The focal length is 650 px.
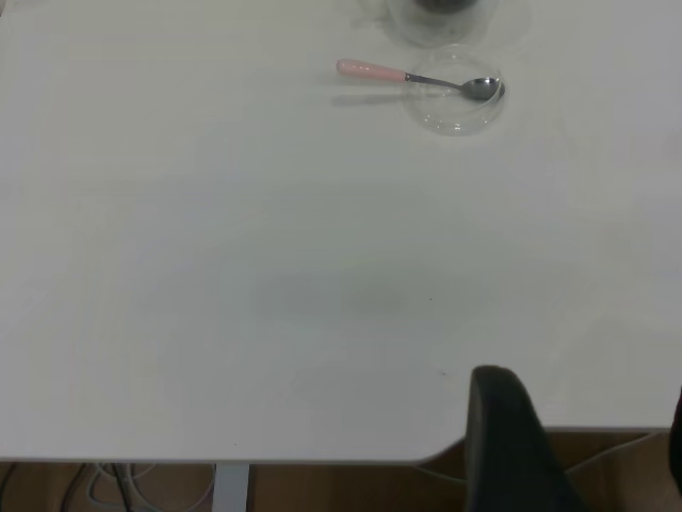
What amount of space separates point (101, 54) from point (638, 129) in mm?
484

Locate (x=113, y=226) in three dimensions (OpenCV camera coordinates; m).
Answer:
(-0.191, -0.030, 0.534)

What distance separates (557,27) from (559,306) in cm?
27.9

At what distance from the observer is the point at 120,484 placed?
46.47 inches

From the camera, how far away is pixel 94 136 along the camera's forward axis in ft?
1.88

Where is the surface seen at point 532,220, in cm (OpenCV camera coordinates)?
(14.8, -3.5, 52.6)

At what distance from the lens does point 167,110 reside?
583mm

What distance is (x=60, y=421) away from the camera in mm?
468

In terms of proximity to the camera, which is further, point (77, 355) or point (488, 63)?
point (488, 63)

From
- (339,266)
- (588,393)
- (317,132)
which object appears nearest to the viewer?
(588,393)

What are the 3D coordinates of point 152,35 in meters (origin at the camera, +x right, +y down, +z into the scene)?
(-0.184, -0.215, 0.620)

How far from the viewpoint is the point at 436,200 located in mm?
537

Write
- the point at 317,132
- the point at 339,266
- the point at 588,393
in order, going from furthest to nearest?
the point at 317,132 > the point at 339,266 > the point at 588,393

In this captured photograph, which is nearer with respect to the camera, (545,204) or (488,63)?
(545,204)

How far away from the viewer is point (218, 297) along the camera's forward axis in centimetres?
50.5

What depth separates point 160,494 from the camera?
118.2cm

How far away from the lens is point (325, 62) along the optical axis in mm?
603

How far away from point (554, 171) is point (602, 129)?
2.39 inches

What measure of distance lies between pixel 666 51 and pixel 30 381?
59.8 cm

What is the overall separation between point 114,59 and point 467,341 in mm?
411

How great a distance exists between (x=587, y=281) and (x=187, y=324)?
307 millimetres

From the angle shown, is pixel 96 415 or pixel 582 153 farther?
pixel 582 153

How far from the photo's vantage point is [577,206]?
52.9cm
